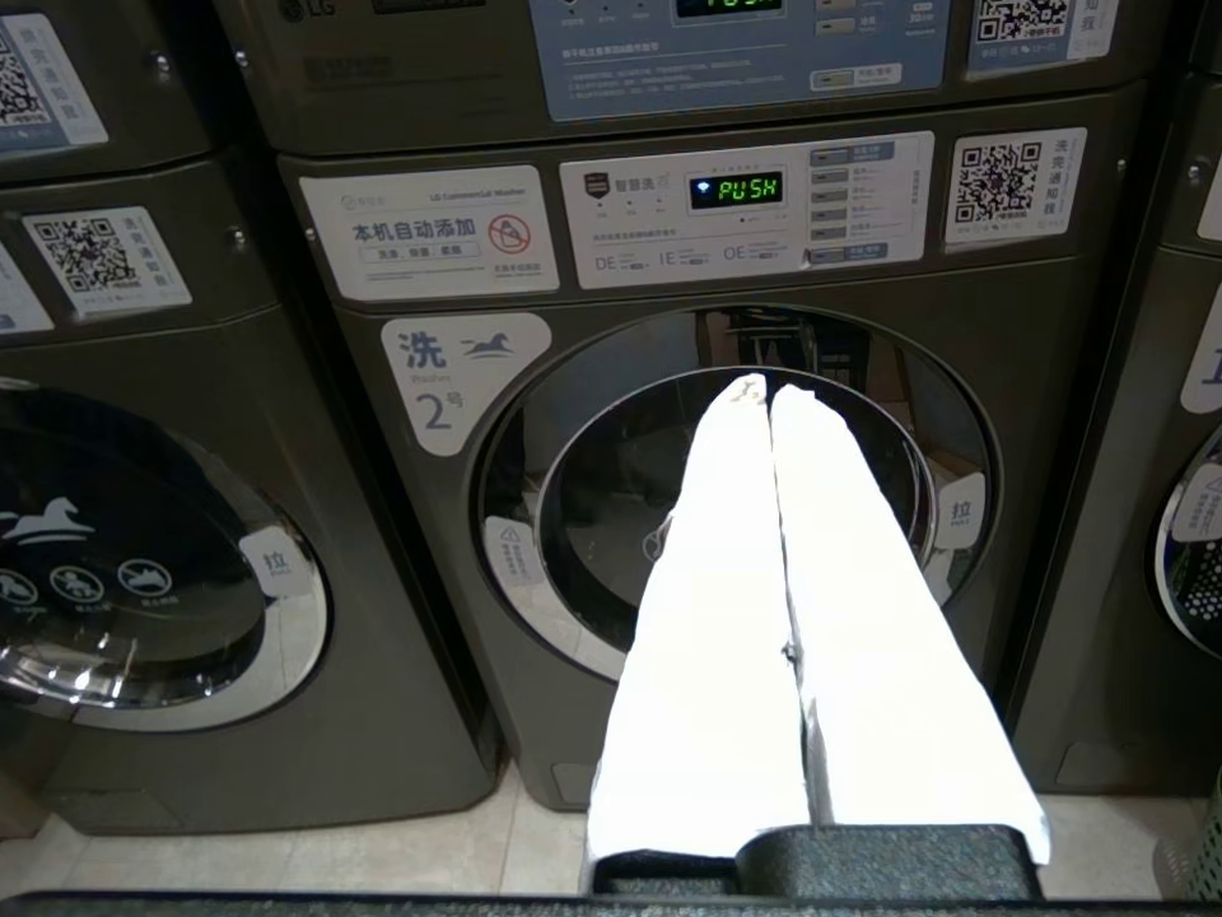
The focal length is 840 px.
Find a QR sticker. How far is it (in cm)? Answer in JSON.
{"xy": [99, 246], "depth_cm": 67.2}
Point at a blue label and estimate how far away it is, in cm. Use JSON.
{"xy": [637, 59], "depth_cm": 57.5}
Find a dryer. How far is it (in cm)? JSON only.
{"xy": [157, 619], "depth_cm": 97.0}
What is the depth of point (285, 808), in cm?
122.7
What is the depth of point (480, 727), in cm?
124.3
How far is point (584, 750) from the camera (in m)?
1.144
